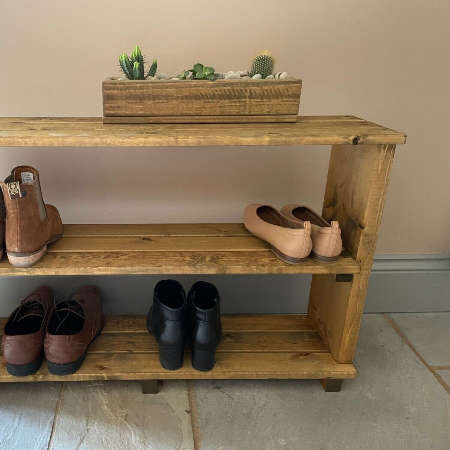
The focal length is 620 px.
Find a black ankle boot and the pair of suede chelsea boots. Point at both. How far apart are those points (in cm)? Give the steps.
Black ankle boot: pixel (168, 323), depth ≈ 105.1 cm
Pair of suede chelsea boots: pixel (7, 217), depth ≈ 99.0 cm
Difference across the image ≈ 31.4 cm
Depth difference = 105.1 - 99.0 = 6.1 cm
Total distance = sqrt(difference across the image^2 + depth difference^2) = sqrt(31.4^2 + 6.1^2) = 32.0 cm
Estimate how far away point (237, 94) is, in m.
0.982
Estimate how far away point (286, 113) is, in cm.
99.8
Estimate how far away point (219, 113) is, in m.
0.993
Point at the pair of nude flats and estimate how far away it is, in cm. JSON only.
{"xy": [295, 232], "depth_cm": 100.2}
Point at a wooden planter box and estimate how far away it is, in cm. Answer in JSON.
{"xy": [199, 101], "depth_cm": 98.4}
